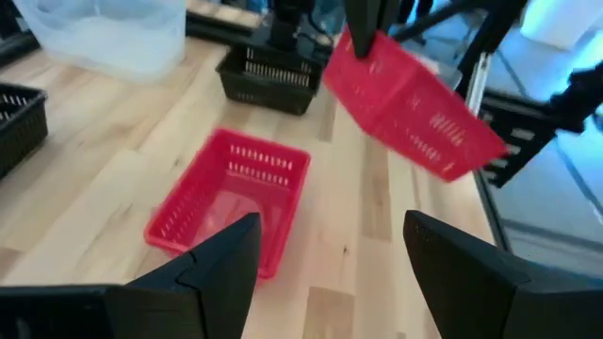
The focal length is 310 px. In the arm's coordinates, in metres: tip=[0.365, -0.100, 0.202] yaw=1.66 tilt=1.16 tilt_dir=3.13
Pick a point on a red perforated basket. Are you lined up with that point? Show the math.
Red perforated basket: pixel (409, 112)
Spot straight below the gripper: below the image
Offset right in the image: about 0.065 m
Offset up in the image: about 0.112 m
Image right, in the arm's axes = (cos(yaw), sin(yaw)) = (cos(1.66), sin(1.66)) = (-0.089, 0.996)
Image up, in the arm's axes = (-sin(yaw), cos(yaw)) = (-0.996, -0.089)
Move = offset right * image right + offset up * image up = 0.065 * (-0.089, 0.996) + 0.112 * (-0.996, -0.089) = (-0.117, 0.055) m
Target = tip + move = (0.365, -0.100) + (-0.117, 0.055) = (0.248, -0.045) m
Length of the move = sqrt((-0.117)^2 + 0.055^2) = 0.129 m
Lined up (within 0.02 m)? 0.129 >= 0.02, so no
